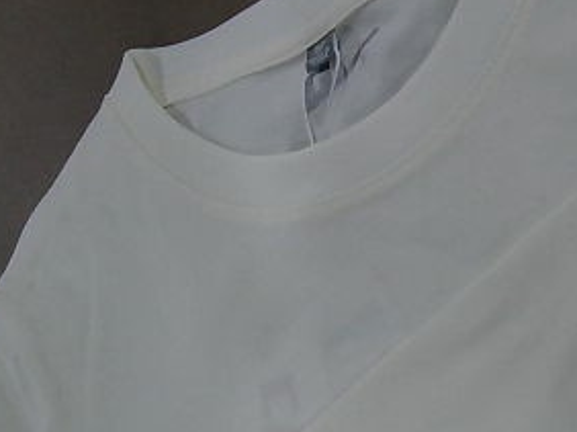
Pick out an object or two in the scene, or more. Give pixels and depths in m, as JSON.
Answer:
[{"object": "ribbed neckline", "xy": [326, 152], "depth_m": 0.347}]

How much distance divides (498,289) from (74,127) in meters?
0.218

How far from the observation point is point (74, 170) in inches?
16.87

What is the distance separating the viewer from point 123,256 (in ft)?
1.323

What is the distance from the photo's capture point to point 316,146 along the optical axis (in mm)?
350

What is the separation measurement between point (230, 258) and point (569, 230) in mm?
136

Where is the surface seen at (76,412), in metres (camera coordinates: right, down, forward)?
(-0.089, 0.083, 0.407)

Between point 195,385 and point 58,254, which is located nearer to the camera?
point 195,385

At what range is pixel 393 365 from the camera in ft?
1.046

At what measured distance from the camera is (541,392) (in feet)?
0.938

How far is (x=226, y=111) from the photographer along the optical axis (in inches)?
14.91

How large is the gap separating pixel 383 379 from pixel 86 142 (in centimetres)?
18.2

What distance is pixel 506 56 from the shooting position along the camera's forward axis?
30.8cm

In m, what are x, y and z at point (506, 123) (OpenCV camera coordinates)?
(0.071, -0.030, 0.305)

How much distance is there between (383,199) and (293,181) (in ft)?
0.133

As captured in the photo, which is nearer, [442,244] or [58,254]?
[442,244]

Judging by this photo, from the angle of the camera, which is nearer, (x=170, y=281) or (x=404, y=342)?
(x=404, y=342)

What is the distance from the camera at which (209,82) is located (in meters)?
0.385
